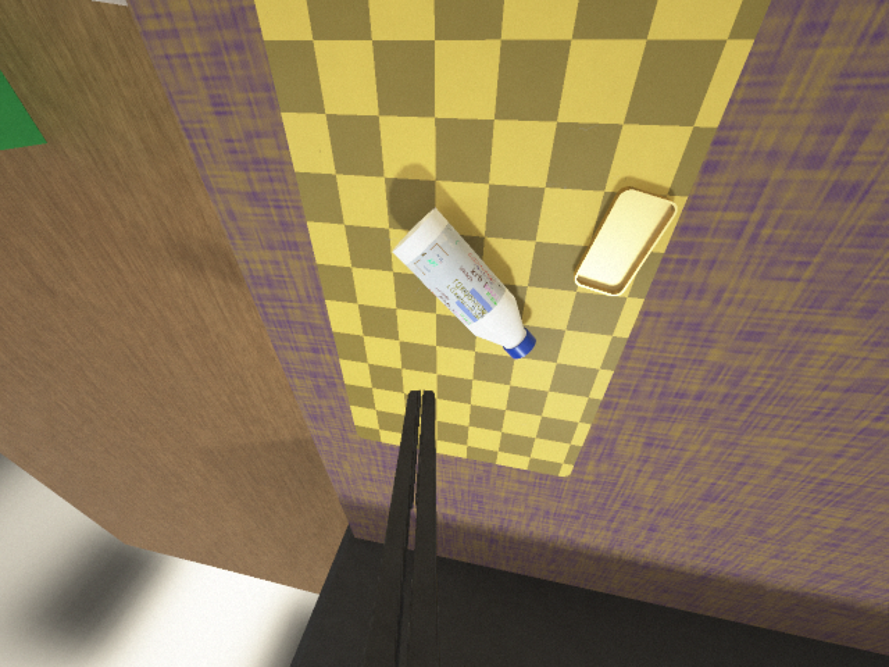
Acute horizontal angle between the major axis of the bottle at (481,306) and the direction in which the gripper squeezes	47°
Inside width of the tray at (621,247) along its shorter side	4.2 cm
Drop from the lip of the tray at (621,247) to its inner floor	0.8 cm
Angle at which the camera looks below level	51°
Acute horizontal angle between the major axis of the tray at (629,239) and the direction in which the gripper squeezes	76°
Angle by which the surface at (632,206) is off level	0°
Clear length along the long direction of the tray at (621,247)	8.2 cm
